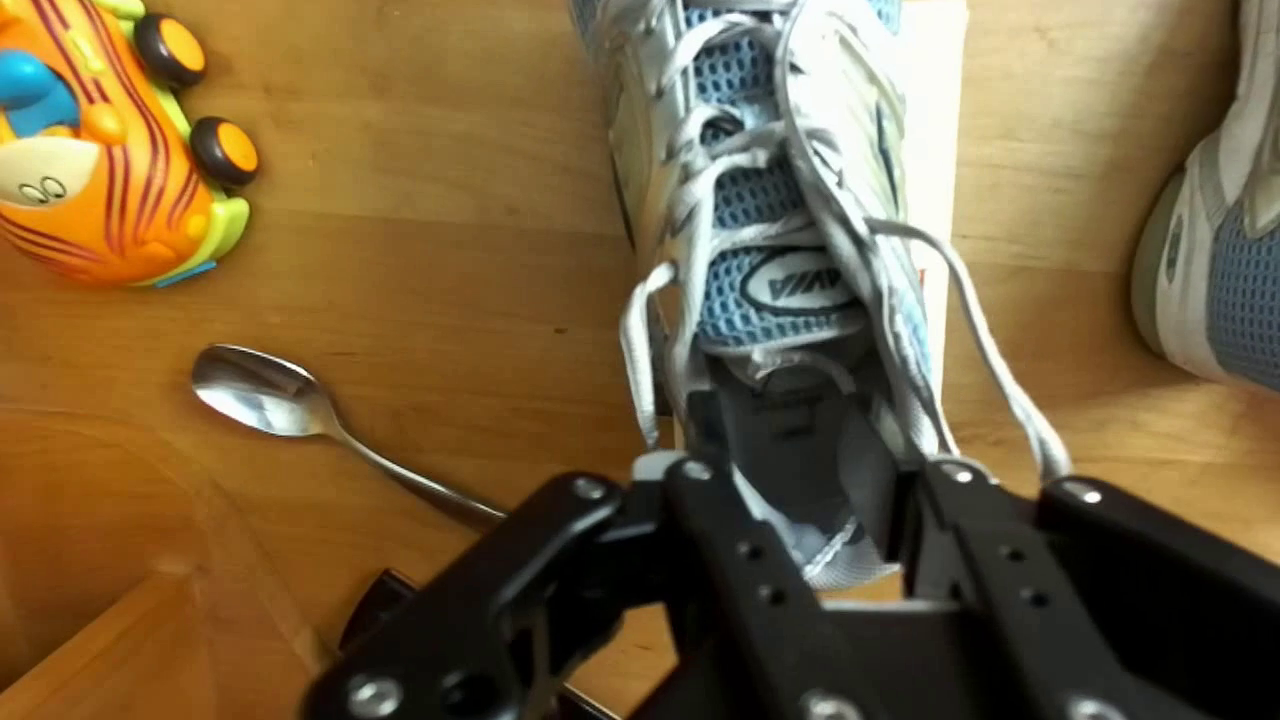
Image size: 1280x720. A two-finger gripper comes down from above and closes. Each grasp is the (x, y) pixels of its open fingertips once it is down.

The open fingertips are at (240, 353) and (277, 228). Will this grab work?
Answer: No

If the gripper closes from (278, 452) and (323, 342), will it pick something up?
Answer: Yes

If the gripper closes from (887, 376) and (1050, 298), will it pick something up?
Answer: Yes

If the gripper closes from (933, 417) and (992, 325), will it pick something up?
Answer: Yes

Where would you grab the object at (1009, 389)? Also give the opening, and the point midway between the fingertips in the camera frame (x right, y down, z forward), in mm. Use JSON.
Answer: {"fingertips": [[888, 393], [1068, 306]], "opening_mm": 47, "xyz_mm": [83, -3, 183]}

